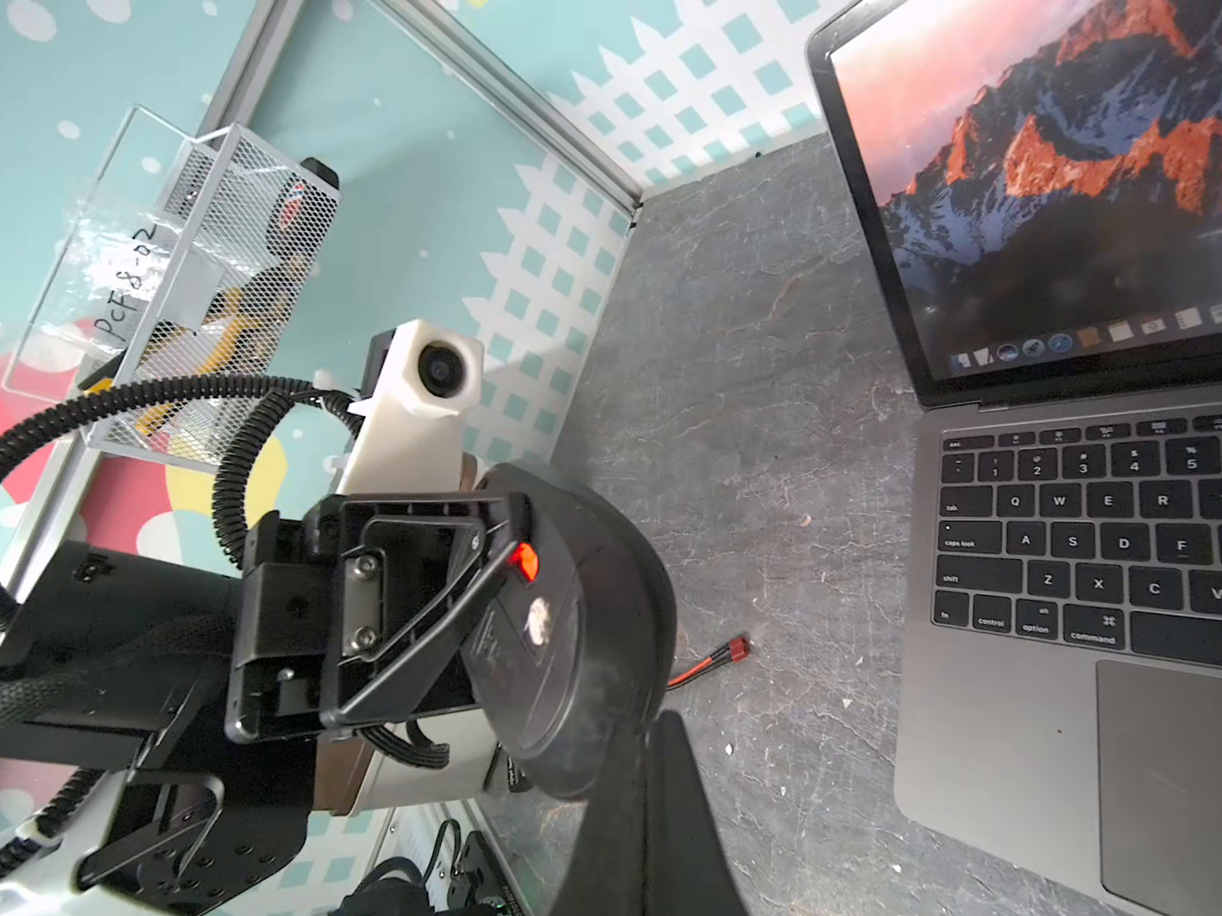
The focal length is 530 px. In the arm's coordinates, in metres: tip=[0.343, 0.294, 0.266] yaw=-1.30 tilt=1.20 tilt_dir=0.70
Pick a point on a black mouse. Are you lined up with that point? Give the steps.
Black mouse: at (582, 622)
Going straight down, the gripper lands at: (1044, 793)
Gap right in the picture ≈ -0.013 m
Gap up in the picture ≈ 0.024 m
Picture right, in the arm's axes = (cos(yaw), sin(yaw)) = (cos(-1.30), sin(-1.30)) = (0.267, -0.964)
Picture up, in the arm's axes = (-sin(yaw), cos(yaw)) = (0.964, 0.267)
Move = gap right · picture right + gap up · picture up = -0.013 · (0.267, -0.964) + 0.024 · (0.964, 0.267) = (0.020, 0.019) m
New position = tip + move = (0.343, 0.294) + (0.020, 0.019) = (0.363, 0.313) m
Length of the move = √(0.020² + 0.019²) = 0.028 m
Lined up (within 0.02 m)? 0.028 ≥ 0.02, so no
